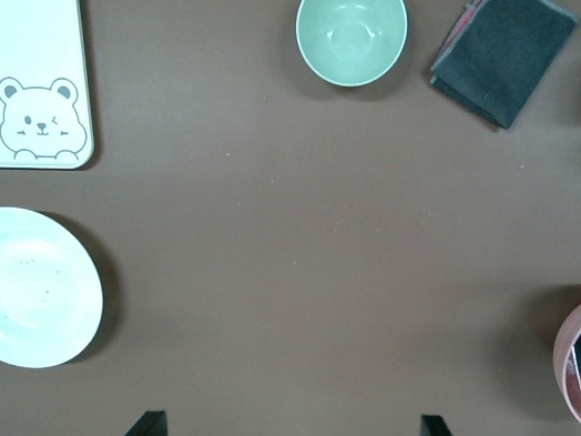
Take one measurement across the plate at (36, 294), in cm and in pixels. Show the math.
Physical span ≈ 21.9 cm
Edges: (35, 212), (35, 367)
Span in pixels = 367 − 212 = 155 px
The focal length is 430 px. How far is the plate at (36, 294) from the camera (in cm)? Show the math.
Depth = focal length × physical span ÷ span in pixels = 430 × 21.9 ÷ 155 = 60.8 cm
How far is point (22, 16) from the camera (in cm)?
52.3
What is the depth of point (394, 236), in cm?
56.3
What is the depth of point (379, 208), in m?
0.56
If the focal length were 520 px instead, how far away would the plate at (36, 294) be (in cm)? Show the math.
Depth = focal length × physical span ÷ span in pixels = 520 × 21.9 ÷ 155 = 73.5 cm
